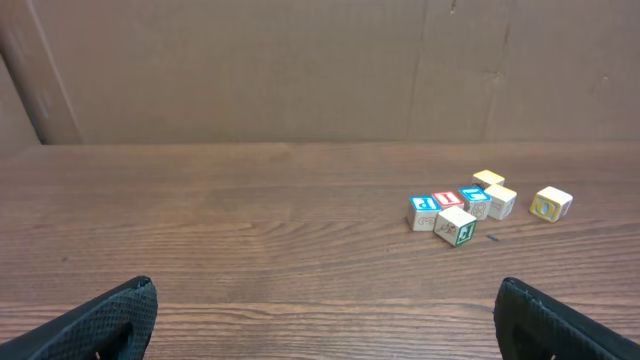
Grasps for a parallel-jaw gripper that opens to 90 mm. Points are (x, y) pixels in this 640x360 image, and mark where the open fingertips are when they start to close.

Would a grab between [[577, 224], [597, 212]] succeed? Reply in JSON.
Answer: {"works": false, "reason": "misses"}

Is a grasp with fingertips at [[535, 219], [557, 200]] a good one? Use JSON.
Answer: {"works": true}

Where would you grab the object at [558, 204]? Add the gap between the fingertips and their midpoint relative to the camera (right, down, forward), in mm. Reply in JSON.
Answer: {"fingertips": [[524, 209], [574, 212]], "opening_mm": 60, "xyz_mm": [290, 38, 409]}

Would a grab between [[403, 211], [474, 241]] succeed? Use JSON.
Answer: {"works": true}

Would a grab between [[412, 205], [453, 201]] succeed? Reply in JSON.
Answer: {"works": false, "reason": "slips"}

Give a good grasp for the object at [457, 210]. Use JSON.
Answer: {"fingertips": [[400, 216], [478, 234]]}

